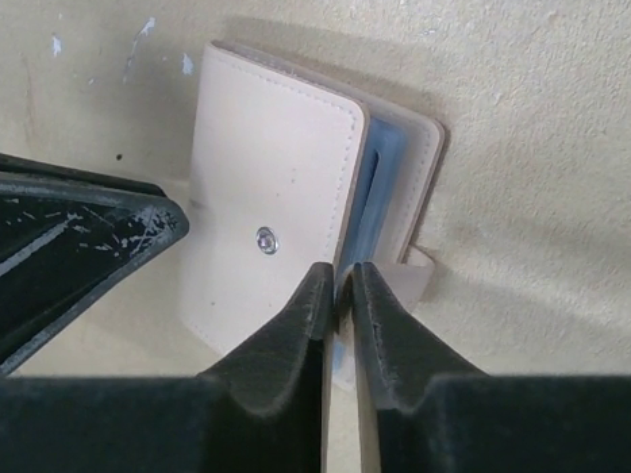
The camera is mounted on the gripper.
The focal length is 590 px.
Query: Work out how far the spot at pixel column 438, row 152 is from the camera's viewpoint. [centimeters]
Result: Around 17.0 cm
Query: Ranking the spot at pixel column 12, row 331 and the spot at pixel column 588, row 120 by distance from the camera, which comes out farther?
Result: The spot at pixel column 12, row 331
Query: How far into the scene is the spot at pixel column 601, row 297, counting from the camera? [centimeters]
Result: Around 15.9 cm
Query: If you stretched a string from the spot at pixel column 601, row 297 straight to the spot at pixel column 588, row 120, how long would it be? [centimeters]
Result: Around 5.0 cm
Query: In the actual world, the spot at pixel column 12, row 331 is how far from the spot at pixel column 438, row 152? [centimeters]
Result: Around 13.2 cm
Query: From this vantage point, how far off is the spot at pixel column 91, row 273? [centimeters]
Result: Around 18.0 cm
